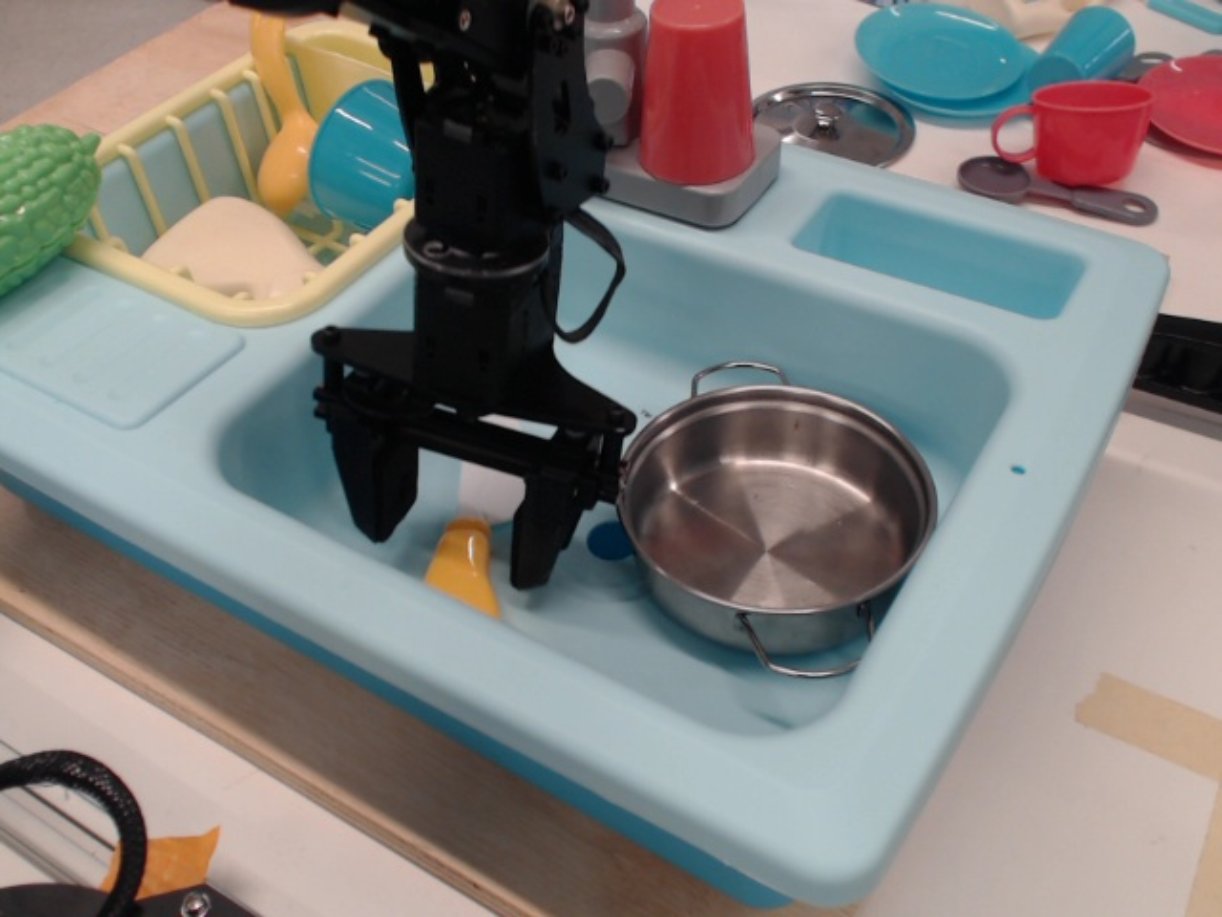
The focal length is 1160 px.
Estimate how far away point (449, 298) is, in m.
0.319
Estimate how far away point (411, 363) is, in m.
0.347
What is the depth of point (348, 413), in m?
0.351
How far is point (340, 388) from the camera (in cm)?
36.3
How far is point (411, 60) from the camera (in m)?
0.295
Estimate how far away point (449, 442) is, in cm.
35.6
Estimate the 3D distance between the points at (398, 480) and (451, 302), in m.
0.084
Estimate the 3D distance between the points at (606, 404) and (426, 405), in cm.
6.0
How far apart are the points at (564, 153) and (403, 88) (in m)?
0.044
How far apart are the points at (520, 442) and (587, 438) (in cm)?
2.2
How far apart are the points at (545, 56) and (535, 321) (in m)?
0.090
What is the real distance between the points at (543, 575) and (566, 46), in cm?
16.0
